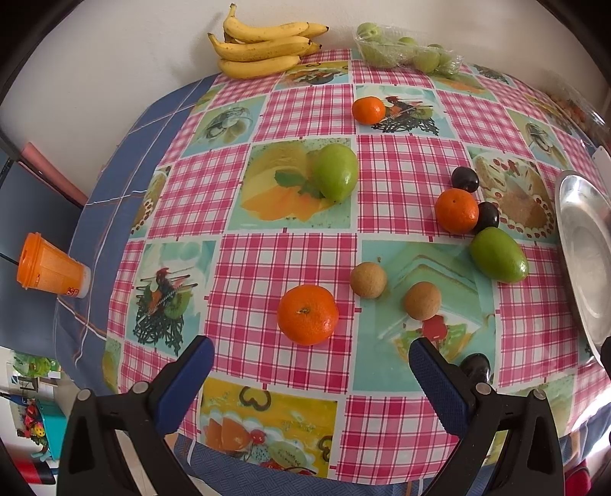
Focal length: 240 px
Input: In this image, is the mandarin at (307, 315) over 7 centimeters away from the camera?
Output: Yes.
Input: I want the one farther from the camera, the surface at (185, 271) or the surface at (309, 70).
Output: The surface at (309, 70).
Input: Which is further into the scene, the surface at (411, 301) or the surface at (285, 121)?
Output: The surface at (285, 121).
Input: Which has the lower depth value, the surface at (127, 371) or the surface at (264, 393)?
Output: The surface at (264, 393).
Input: Distance, the surface at (185, 271) to the mandarin at (307, 315)?
Output: About 14.1 centimeters.
Input: What distance separates the surface at (186, 192) from the camera?
Output: About 24.6 centimeters.
